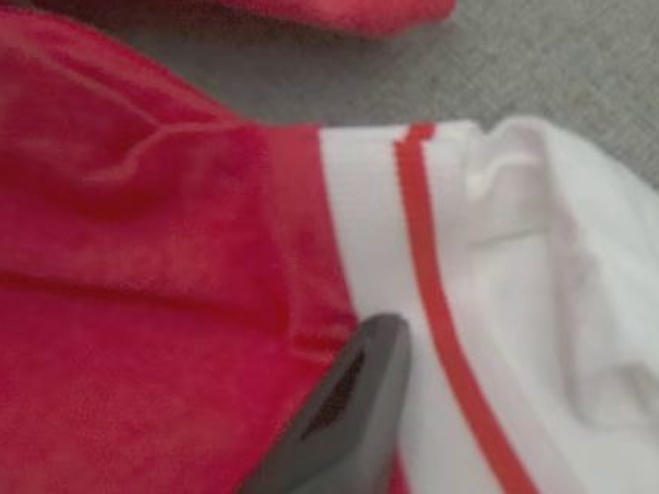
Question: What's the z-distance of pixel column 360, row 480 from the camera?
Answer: ~82 millimetres

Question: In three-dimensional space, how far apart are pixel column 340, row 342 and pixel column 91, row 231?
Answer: ~34 millimetres

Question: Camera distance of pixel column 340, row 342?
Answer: ~104 millimetres

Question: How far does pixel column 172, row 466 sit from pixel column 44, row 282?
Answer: ~29 millimetres

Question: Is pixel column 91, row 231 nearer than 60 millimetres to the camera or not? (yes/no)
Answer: no

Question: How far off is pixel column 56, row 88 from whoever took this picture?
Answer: ~109 millimetres

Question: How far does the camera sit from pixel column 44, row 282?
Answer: ~109 millimetres

